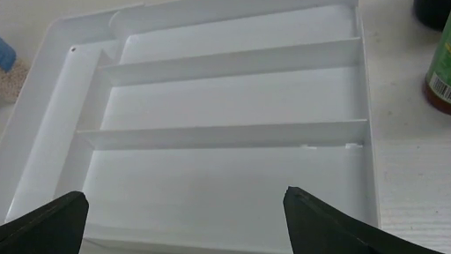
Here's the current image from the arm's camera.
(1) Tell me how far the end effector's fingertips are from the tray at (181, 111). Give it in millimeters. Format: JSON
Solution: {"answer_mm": 211}
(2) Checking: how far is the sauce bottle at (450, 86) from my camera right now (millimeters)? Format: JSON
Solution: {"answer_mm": 246}
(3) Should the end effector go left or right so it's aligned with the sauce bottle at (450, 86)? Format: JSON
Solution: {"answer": "right"}
